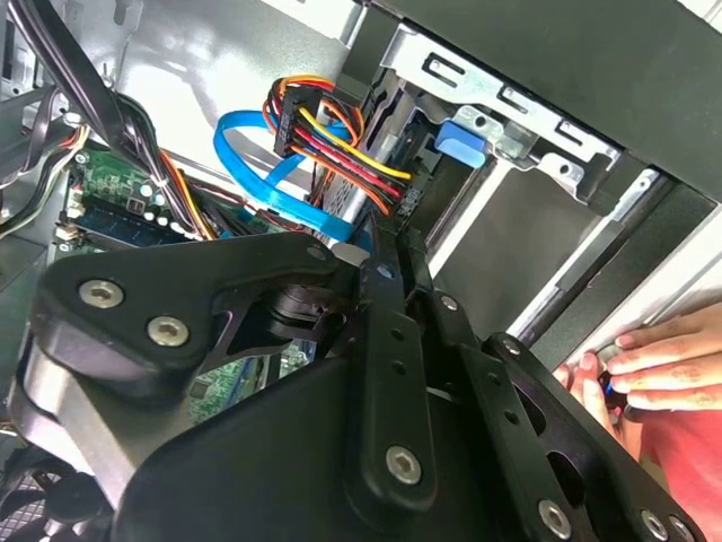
The range from the camera to the surface at column 63, row 200 is 31.0 cm.
When the surface at column 332, row 78 and the surface at column 470, row 32 are compared by camera distance, the farther is the surface at column 332, row 78.
The camera's distance to the surface at column 675, row 226 comes out to 15.2 cm.
